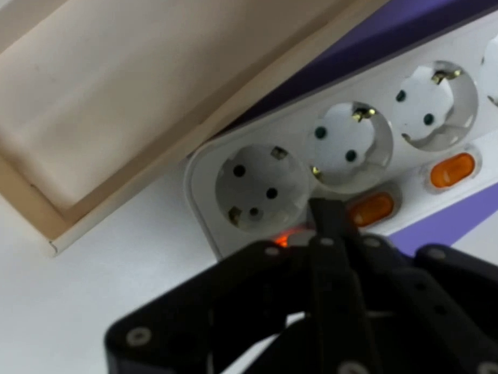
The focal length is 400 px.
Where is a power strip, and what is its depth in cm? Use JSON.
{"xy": [351, 145], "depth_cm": 18.8}
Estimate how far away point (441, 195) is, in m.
0.18
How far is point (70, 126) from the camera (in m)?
0.19
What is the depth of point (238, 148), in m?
0.16
